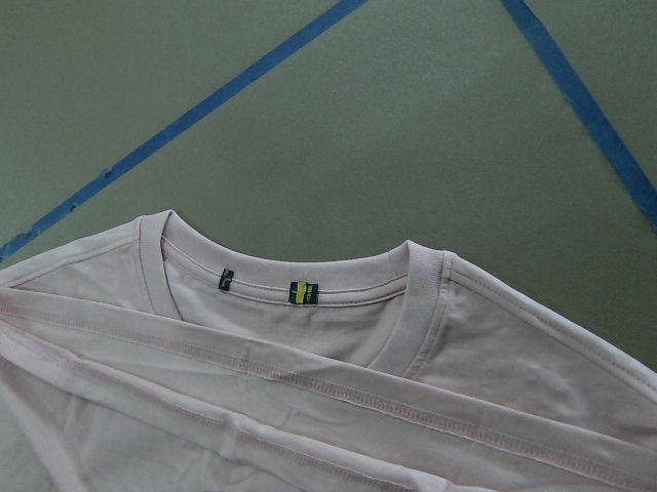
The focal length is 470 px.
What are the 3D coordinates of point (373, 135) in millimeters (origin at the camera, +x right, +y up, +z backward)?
(24, 60, -260)

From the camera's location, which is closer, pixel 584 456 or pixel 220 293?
pixel 584 456

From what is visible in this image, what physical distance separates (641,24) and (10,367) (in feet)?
1.404

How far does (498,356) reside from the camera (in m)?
0.231

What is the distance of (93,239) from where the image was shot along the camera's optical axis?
0.314 meters

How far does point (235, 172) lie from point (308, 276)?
7.8cm

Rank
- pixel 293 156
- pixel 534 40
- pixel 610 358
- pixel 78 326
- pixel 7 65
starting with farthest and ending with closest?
pixel 7 65, pixel 78 326, pixel 293 156, pixel 534 40, pixel 610 358

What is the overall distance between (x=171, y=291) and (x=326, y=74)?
0.526ft

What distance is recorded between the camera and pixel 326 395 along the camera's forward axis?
256 millimetres

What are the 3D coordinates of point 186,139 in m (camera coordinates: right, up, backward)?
(-0.090, 0.066, -0.299)

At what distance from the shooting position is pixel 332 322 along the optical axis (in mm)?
259

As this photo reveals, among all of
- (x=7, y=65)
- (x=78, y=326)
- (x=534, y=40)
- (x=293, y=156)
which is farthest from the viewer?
(x=7, y=65)

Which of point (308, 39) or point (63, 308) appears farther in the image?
point (63, 308)

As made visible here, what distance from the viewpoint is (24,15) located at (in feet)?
1.167

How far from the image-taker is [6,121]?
0.353m

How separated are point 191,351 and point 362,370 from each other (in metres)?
0.106

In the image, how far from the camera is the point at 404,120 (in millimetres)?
255

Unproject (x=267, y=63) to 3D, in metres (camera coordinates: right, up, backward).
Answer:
(-0.037, 0.109, -0.285)

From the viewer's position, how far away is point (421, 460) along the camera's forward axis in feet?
0.782

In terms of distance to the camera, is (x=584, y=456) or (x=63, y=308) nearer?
(x=584, y=456)

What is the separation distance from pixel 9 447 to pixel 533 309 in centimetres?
34.9

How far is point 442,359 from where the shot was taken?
0.785ft

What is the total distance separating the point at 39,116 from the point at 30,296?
130mm
